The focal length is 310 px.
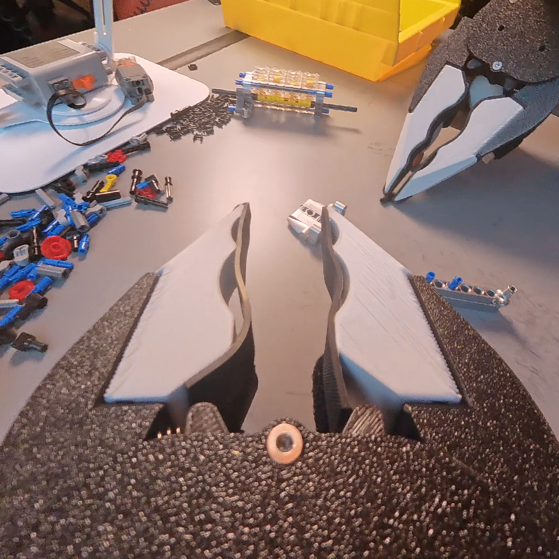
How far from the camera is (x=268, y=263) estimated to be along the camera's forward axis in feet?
0.72

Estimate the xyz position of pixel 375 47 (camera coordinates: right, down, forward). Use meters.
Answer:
(0.112, -0.271, 0.333)

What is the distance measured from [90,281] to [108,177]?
9.7 centimetres

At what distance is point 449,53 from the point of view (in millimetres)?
211

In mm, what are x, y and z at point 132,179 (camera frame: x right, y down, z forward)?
(-117, -83, 249)

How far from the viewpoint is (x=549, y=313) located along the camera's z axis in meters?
0.20

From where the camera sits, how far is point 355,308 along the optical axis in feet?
0.28

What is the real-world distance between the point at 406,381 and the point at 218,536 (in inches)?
1.68

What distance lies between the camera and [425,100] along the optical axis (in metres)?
0.22

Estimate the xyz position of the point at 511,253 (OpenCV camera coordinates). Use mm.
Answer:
(176, -22, 231)

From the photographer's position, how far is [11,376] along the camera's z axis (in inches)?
6.87

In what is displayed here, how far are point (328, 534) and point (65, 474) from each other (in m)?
0.04

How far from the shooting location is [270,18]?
390mm

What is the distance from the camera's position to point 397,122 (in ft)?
1.06

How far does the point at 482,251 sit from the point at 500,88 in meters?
0.12

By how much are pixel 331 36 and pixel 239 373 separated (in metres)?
0.43

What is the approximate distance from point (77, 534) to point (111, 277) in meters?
0.18

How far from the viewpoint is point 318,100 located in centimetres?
29.0
